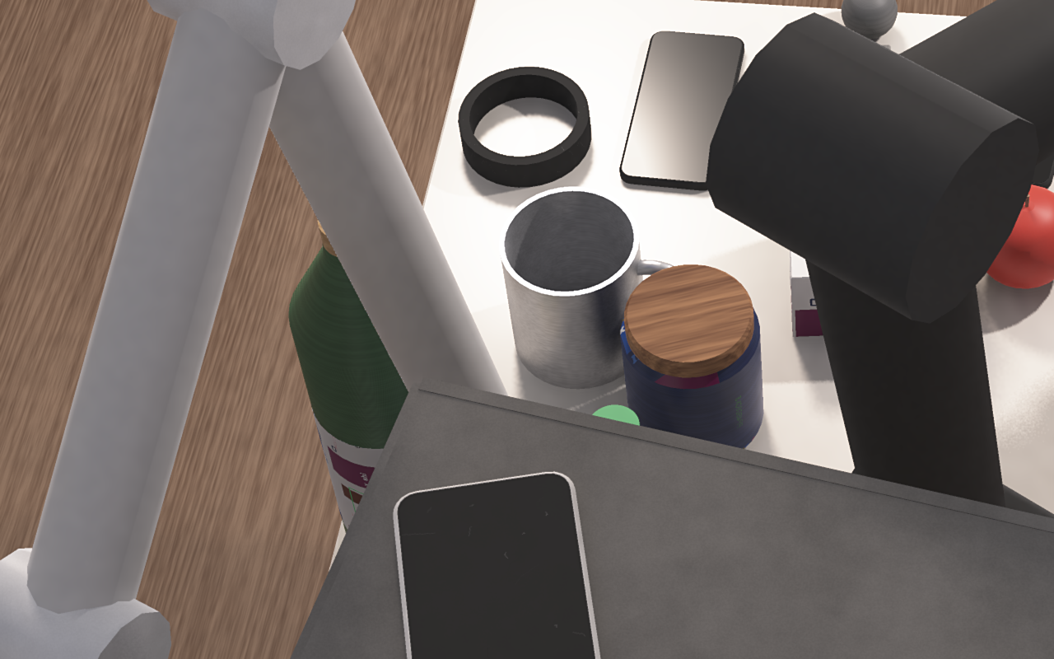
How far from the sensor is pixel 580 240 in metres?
1.798

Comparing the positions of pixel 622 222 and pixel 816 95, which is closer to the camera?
pixel 816 95

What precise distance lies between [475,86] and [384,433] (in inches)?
16.78

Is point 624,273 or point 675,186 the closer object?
point 624,273

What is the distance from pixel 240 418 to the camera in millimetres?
2678

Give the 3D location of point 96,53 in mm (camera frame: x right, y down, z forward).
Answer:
(-473, -303, 3001)

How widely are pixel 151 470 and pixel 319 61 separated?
18.4 centimetres

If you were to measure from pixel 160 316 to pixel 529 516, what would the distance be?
17.0cm

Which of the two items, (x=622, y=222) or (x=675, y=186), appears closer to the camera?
(x=622, y=222)

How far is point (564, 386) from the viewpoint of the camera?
178.5cm

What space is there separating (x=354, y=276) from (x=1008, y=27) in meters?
0.326

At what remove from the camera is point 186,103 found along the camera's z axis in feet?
3.598

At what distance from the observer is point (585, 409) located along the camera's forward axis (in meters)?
1.774

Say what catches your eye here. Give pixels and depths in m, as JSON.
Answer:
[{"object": "jar", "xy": [694, 355], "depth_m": 1.656}, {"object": "phone", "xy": [679, 108], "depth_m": 1.914}]

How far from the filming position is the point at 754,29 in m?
1.964

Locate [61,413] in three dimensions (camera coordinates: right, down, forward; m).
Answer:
(-0.461, 0.083, 2.704)

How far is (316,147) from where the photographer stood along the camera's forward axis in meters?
1.184

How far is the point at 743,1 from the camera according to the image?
2956mm
